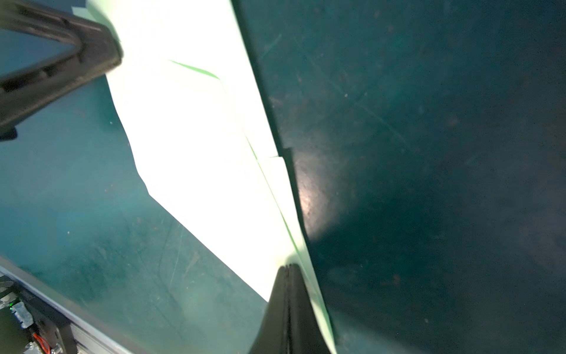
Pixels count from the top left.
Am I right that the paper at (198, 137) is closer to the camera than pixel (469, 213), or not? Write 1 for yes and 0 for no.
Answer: 0
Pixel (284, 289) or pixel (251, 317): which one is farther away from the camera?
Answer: pixel (251, 317)
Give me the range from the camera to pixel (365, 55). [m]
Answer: 0.065
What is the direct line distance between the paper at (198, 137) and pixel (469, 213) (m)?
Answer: 0.111
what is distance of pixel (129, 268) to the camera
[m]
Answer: 0.157
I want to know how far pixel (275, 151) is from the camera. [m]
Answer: 0.084
